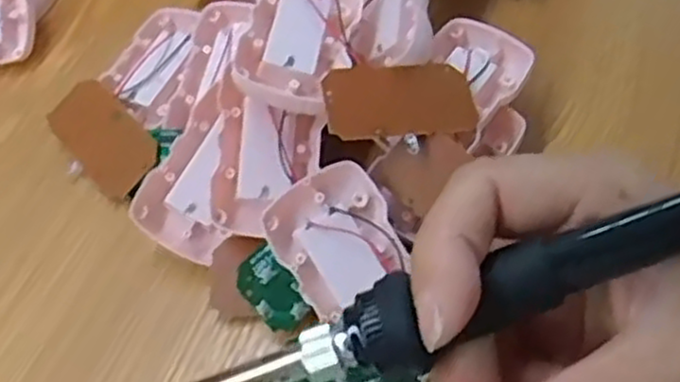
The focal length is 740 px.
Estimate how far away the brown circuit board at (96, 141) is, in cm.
40.0
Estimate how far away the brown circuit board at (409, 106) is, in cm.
36.0
